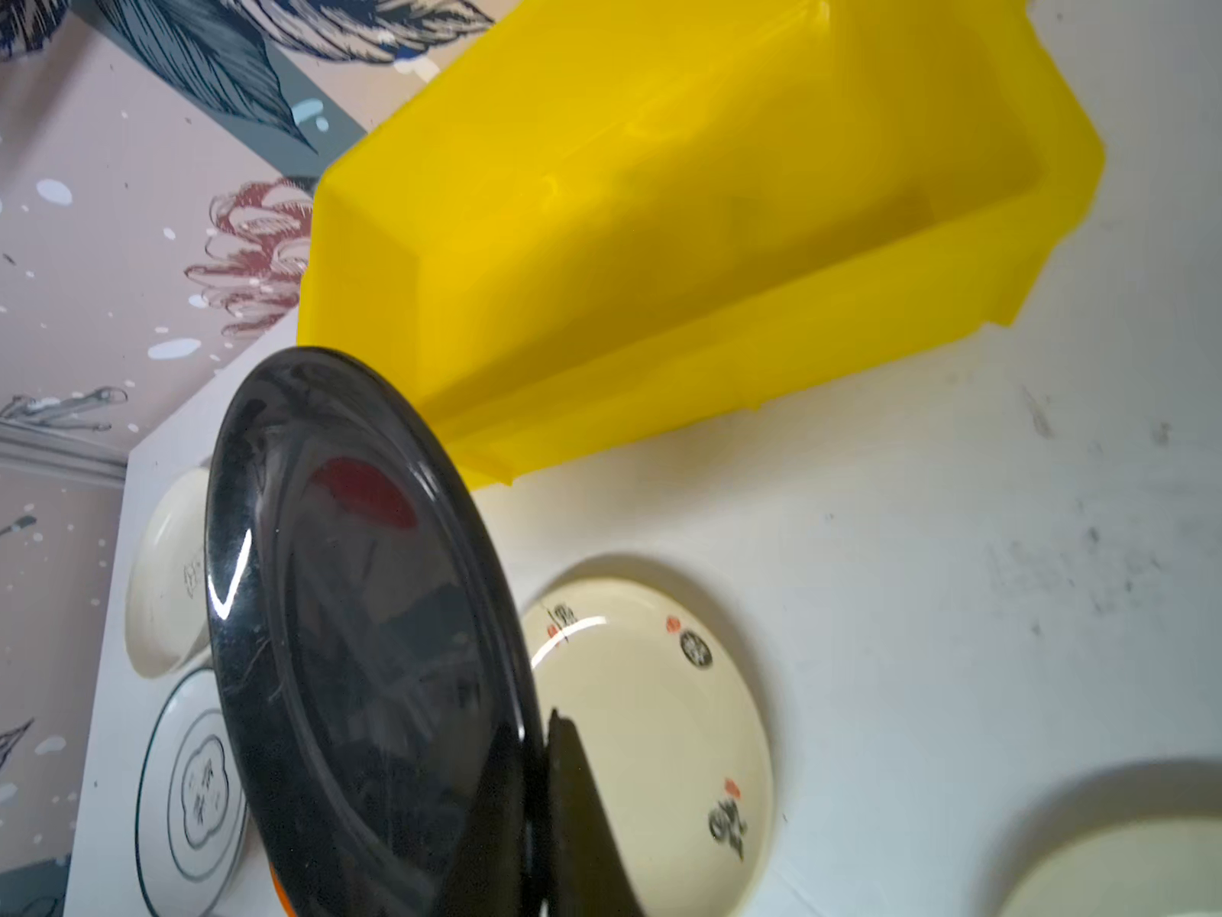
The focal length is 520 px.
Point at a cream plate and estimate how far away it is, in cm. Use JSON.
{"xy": [168, 575], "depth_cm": 57.2}
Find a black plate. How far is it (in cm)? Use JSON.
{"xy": [366, 638], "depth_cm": 14.2}
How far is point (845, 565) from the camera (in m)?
0.229
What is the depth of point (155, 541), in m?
0.581
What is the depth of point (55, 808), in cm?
60.5
